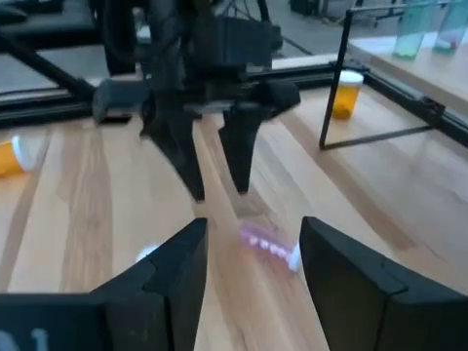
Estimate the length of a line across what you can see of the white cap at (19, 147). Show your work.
Physical size ≈ 4.7 cm
Edge pixels: (14, 135), (29, 170)
Size in the image = sqrt((29 - 14)^2 + (170 - 135)^2) = 38 px
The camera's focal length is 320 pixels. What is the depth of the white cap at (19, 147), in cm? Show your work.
Distance = focal length * physical size / size in the image = 320 * 4.7 / 38 = 39.6 cm
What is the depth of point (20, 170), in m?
0.403
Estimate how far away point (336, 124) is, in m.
0.503
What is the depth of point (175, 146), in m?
0.258
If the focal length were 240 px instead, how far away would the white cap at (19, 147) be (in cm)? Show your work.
Distance = focal length * physical size / size in the image = 240 * 4.7 / 38 = 29.7 cm
